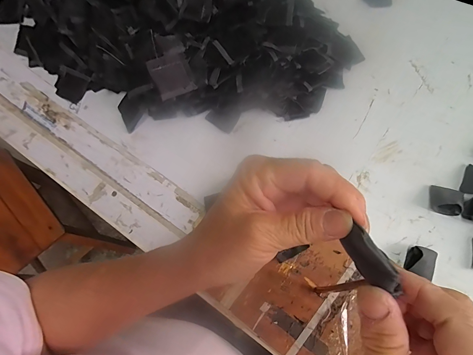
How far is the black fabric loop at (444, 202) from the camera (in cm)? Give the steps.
Edges: (428, 200), (464, 200)
Physical size ≈ 4.7 cm
Size in pixels = 464 − 428 = 36 px
Focal length ≈ 290 px
Depth = focal length × physical size / size in pixels = 290 × 4.7 / 36 = 37.9 cm
